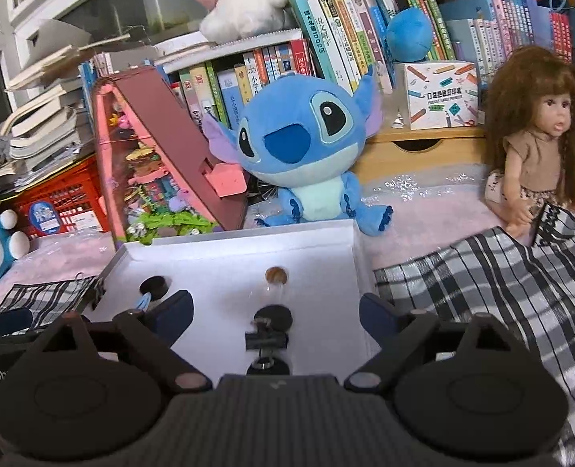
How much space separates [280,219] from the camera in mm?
353

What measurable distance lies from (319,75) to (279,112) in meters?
0.163

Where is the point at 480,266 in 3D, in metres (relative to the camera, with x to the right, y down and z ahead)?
(0.183, 0.033, 0.241)

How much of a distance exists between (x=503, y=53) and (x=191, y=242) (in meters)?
0.521

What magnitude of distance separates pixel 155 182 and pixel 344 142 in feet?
0.738

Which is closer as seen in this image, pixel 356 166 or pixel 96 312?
pixel 96 312

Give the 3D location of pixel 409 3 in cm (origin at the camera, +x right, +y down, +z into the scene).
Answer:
(18.2, -33.2, 31.3)

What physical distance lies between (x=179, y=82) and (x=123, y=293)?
304 mm

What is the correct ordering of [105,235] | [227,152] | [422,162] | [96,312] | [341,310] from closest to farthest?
[341,310], [96,312], [227,152], [422,162], [105,235]

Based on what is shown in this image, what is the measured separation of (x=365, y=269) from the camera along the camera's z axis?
0.256m

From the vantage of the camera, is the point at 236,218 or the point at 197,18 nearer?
the point at 236,218

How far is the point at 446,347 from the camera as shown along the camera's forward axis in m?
0.077

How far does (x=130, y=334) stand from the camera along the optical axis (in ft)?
0.238

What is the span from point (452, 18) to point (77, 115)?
0.607 m

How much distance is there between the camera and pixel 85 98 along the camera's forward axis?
351mm

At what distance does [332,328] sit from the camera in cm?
24.0

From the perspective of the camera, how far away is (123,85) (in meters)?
0.254

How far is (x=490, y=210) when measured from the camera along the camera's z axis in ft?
1.081

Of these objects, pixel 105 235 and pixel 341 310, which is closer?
pixel 341 310

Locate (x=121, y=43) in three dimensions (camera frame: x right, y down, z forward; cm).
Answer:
(-29.3, -33.6, 38.9)

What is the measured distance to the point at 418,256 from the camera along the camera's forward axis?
29.2 cm

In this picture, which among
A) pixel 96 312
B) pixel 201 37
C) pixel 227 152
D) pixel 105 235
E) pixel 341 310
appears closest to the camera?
pixel 341 310

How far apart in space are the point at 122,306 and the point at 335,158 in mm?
284
